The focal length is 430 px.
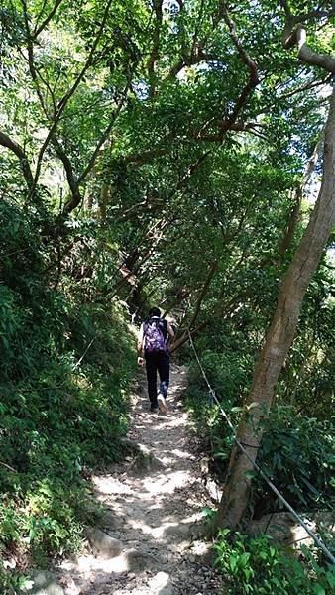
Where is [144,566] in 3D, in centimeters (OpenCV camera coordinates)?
(-19, 220, 350)

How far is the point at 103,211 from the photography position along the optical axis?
30.8 ft

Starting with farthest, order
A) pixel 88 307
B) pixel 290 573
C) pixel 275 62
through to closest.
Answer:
pixel 88 307 → pixel 275 62 → pixel 290 573

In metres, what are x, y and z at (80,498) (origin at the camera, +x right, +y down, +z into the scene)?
(-0.81, 1.86, 3.98)

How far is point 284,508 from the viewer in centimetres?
413

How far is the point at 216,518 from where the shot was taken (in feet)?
12.6

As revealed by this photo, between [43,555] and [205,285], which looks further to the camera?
[205,285]

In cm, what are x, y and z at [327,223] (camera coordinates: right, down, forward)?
(120, -55, 320)

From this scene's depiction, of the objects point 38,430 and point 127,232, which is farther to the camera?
point 127,232

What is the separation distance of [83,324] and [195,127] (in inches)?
153

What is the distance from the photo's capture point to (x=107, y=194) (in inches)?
372

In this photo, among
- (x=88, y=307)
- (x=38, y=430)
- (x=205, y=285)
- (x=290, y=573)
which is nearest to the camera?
(x=290, y=573)

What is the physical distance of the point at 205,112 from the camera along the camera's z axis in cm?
711

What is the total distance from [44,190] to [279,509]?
16.9 ft

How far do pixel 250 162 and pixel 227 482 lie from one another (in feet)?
23.7

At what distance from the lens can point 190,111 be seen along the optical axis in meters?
6.99

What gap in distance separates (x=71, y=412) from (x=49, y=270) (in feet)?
7.10

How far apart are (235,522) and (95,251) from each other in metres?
4.24

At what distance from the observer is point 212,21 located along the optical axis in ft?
27.5

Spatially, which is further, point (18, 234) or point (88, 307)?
point (88, 307)

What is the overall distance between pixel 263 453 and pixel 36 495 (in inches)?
77.6

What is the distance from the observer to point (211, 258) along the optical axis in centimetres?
974

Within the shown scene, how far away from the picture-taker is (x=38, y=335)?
17.8 ft
